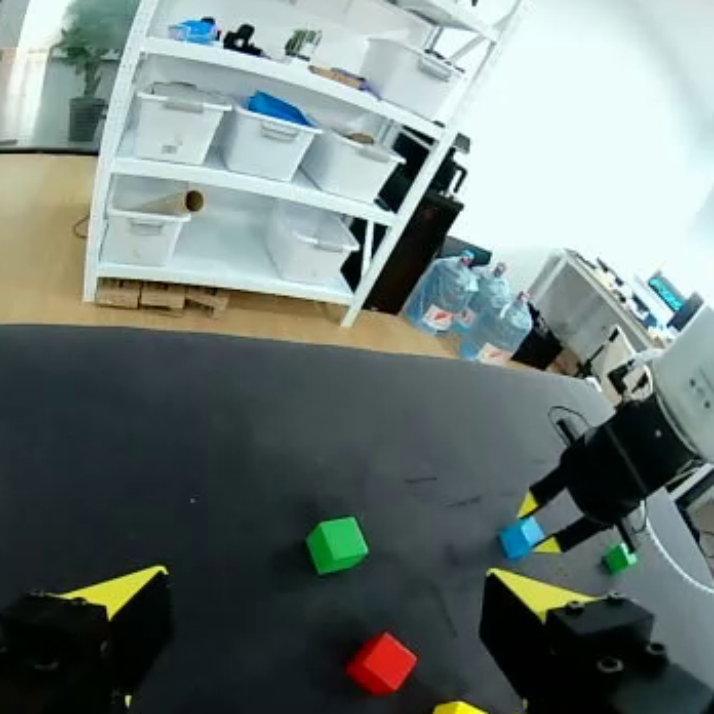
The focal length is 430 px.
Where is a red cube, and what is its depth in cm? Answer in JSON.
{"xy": [380, 665], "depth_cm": 24.2}
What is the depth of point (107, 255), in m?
1.342
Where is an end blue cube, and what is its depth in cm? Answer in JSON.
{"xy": [518, 540], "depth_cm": 38.0}
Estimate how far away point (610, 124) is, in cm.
173.7
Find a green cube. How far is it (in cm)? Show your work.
Location: (335, 542)
Opposite edges: (310, 553), (362, 536)
Apparent size = √((362 - 310)² + (553 - 536)²) = 55 px
Physical size ≈ 4.0 cm
Depth = focal length × physical size / apparent size = 430 × 4.0 / 55 = 31.3 cm
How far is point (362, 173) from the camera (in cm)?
138.0
